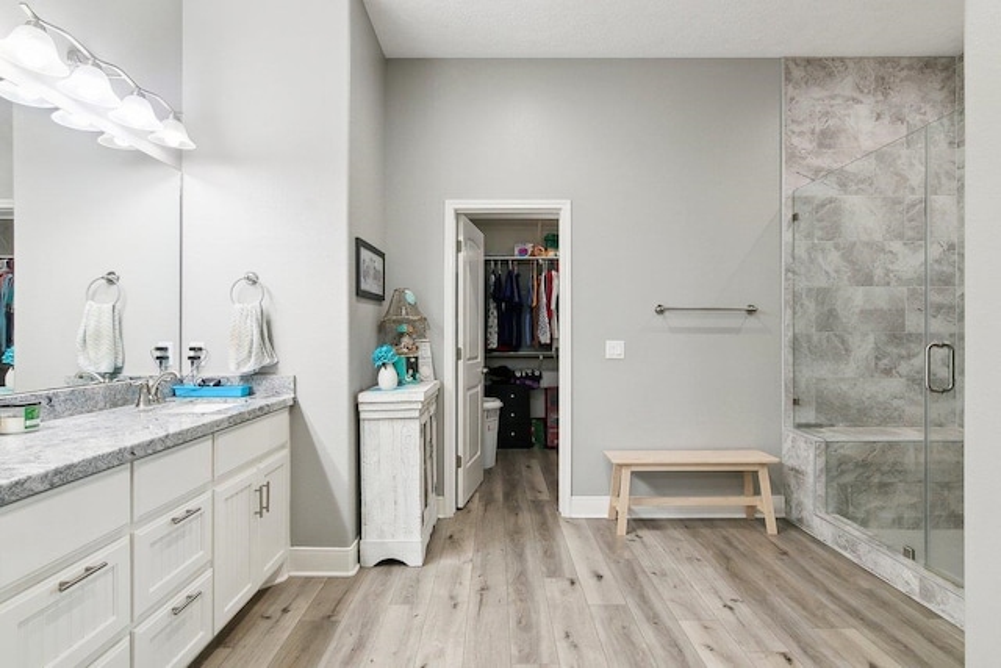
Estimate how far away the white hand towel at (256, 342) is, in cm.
234.6
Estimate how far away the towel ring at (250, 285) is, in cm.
244.9
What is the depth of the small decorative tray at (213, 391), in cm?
233.4
